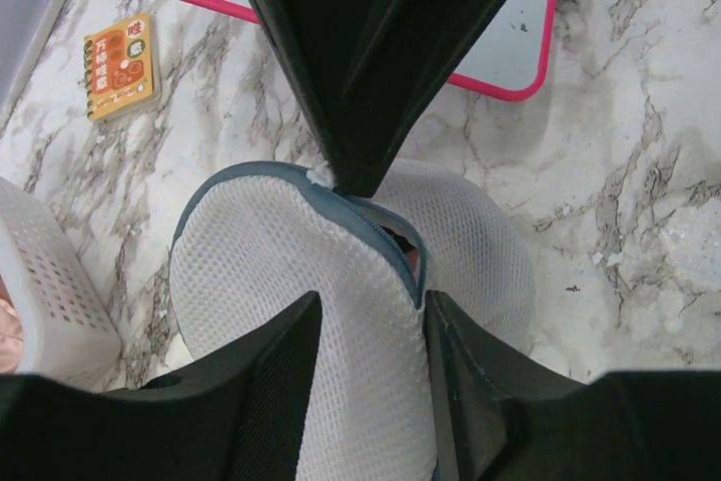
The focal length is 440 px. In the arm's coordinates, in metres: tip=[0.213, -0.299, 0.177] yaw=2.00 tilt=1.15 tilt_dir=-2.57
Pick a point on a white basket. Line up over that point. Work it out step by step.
White basket: at (72, 345)
Going straight down, the gripper lands at: (372, 299)
Gap right in the picture ≈ -0.261 m
Gap up in the picture ≈ -0.011 m
Picture right, in the arm's axes = (cos(yaw), sin(yaw)) = (cos(2.00), sin(2.00)) = (-0.416, 0.909)
Picture up, in the arm's axes = (-sin(yaw), cos(yaw)) = (-0.909, -0.416)
Move = gap right × picture right + gap up × picture up = -0.261 × (-0.416, 0.909) + (-0.011) × (-0.909, -0.416) = (0.119, -0.233) m
Target = tip + move = (0.213, -0.299) + (0.119, -0.233) = (0.332, -0.532) m
Length of the move = √(0.119² + (-0.233)²) = 0.262 m
Already lined up (within 0.02 m)? 0.262 ≥ 0.02, so no
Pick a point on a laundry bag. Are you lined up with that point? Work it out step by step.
Laundry bag: at (278, 239)
Going straight down, the gripper lands at: (372, 299)
Gap right in the picture ≈ -0.036 m
Gap up in the picture ≈ 0.023 m
Picture right, in the arm's axes = (cos(yaw), sin(yaw)) = (cos(2.00), sin(2.00)) = (-0.416, 0.909)
Picture up, in the arm's axes = (-sin(yaw), cos(yaw)) = (-0.909, -0.416)
Move = gap right × picture right + gap up × picture up = -0.036 × (-0.416, 0.909) + 0.023 × (-0.909, -0.416) = (-0.006, -0.042) m
Target = tip + move = (0.213, -0.299) + (-0.006, -0.042) = (0.207, -0.341) m
Length of the move = √((-0.006)² + (-0.042)²) = 0.042 m
Lined up (within 0.02 m)? 0.042 ≥ 0.02, so no
